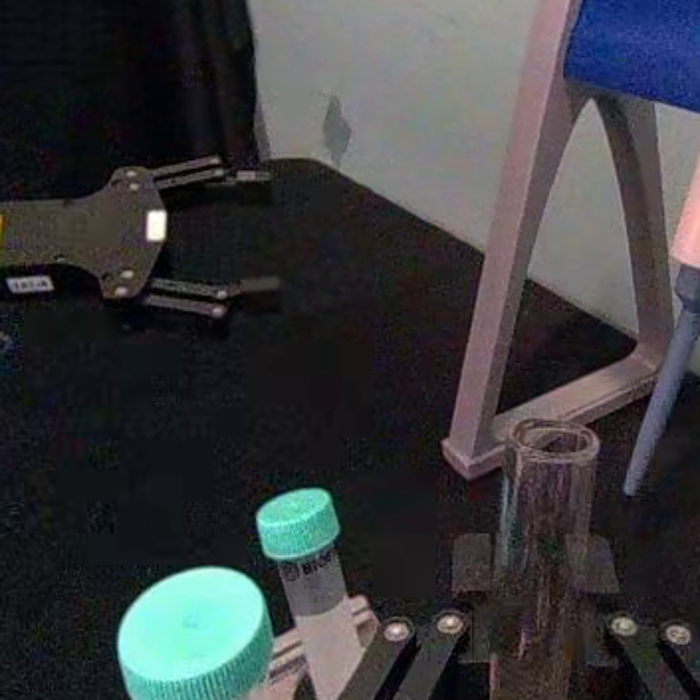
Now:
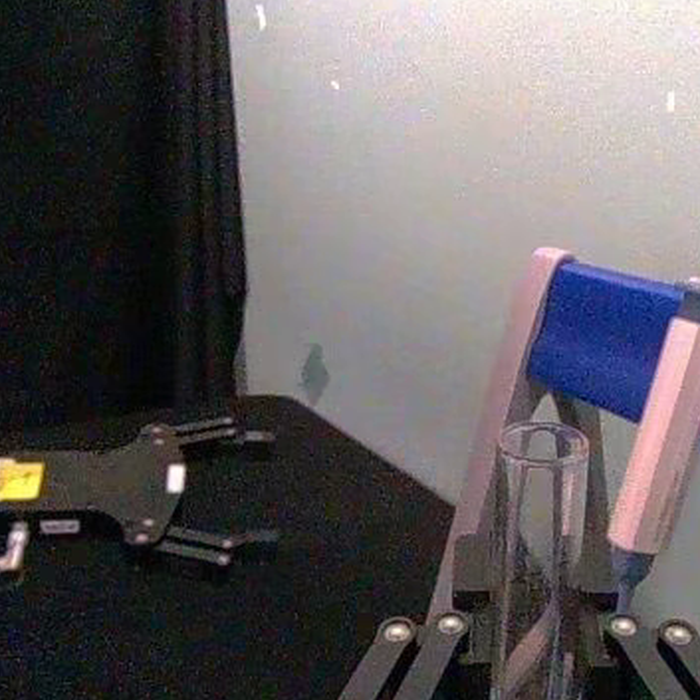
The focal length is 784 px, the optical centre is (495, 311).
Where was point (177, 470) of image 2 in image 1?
[158, 217]
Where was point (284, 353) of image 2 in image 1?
[302, 111]
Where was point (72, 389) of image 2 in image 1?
[81, 161]
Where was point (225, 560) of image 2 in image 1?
[220, 311]
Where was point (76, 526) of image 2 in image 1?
[48, 283]
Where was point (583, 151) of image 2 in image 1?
out of view
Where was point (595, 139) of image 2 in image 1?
out of view
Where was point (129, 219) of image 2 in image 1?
out of view
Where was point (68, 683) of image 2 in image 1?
[79, 445]
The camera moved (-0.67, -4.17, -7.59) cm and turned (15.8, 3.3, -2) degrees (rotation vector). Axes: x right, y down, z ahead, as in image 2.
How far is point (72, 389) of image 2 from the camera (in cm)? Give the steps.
Match in image 1: (81, 161)
Lens distortion: small
Corrected for the turn = (81, 161) rotated by (-15.8, -3.3, 2) degrees = (31, 363)
Shift in x = 31 - 72 = -41 px
Pixels from centre = 31 - 495 = -464 px
Depth = (focal length × move right - pixels from centre × move ahead) / shift = (784 × (-0.67) - (-464) × (-7.59)) / (-41) = (-525.28 - 3521.76) / (-41) = -4047.04 / (-41) = 98.7 cm
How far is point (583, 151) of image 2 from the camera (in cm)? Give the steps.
Match in image 1: out of view, so can't triangulate
Depth ≈ 55.3 cm
